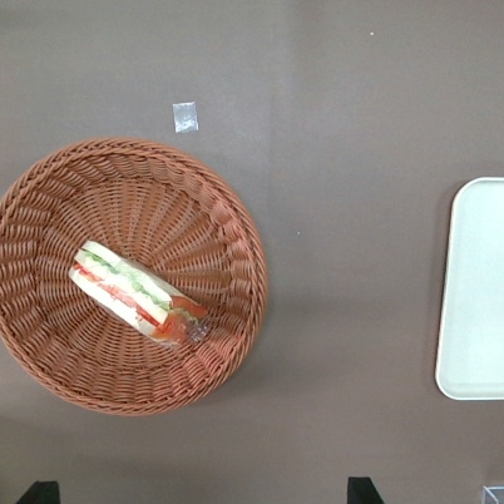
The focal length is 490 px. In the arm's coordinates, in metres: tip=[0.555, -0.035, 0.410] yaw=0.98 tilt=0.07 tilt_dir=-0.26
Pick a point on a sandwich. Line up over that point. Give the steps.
Sandwich: pixel (136, 295)
Spot straight below the gripper: (215, 273)
Error right in the picture ≈ -0.075 m
Error up in the picture ≈ -0.005 m
Picture right, in the arm's axes = (cos(yaw), sin(yaw)) = (cos(0.98), sin(0.98)) = (0.557, 0.830)
Picture up, in the arm's axes = (-sin(yaw), cos(yaw)) = (-0.830, 0.557)
Move = error right × picture right + error up × picture up = -0.075 × (0.557, 0.830) + (-0.005) × (-0.830, 0.557) = (-0.038, -0.065) m
Target = tip + move = (0.555, -0.035) + (-0.038, -0.065) = (0.517, -0.100) m
Length of the move = √((-0.038)² + (-0.065)²) = 0.075 m
Lined up before moving (within 0.02 m)? 0.075 ≥ 0.02, so no
